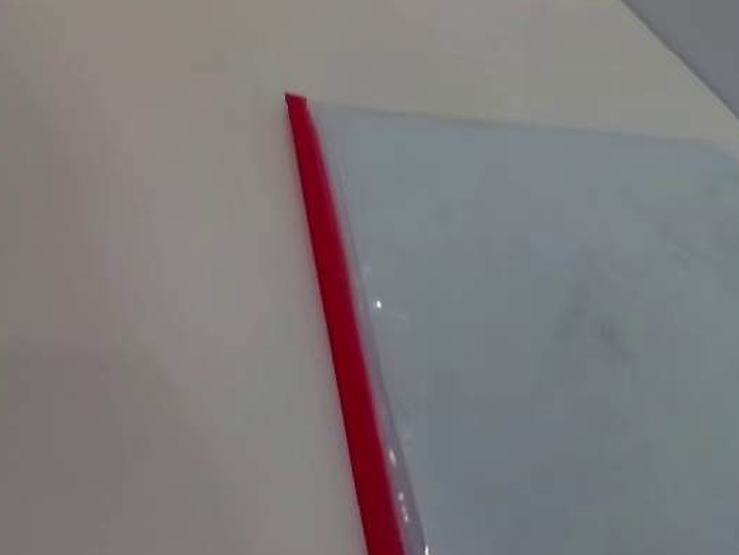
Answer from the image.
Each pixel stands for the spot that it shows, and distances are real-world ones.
Euclidean distance the point at (304, 198) to the point at (169, 217) ... 0.053m
camera range to the point at (460, 470) ... 0.272m
spatial distance the point at (514, 136) to the point at (321, 154) ... 0.095m
farther from viewpoint the point at (304, 198) vs the point at (721, 233) ... The point at (721, 233)
lens-to-point at (514, 136) distance ... 0.389m
measured depth of the point at (169, 217) ... 0.308m
the point at (721, 233) distance from the point at (460, 470) ... 0.190m
